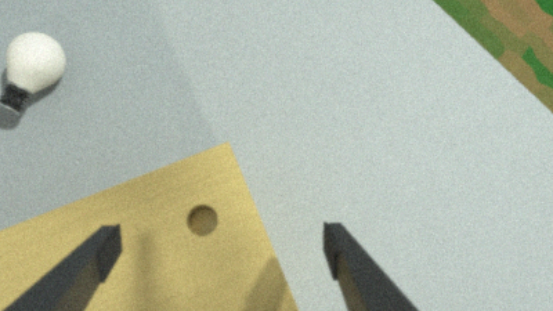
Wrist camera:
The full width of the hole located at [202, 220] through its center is 13 millimetres.
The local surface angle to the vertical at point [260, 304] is 90 degrees.
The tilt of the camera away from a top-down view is 13 degrees.
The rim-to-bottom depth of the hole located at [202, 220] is 22 millimetres.
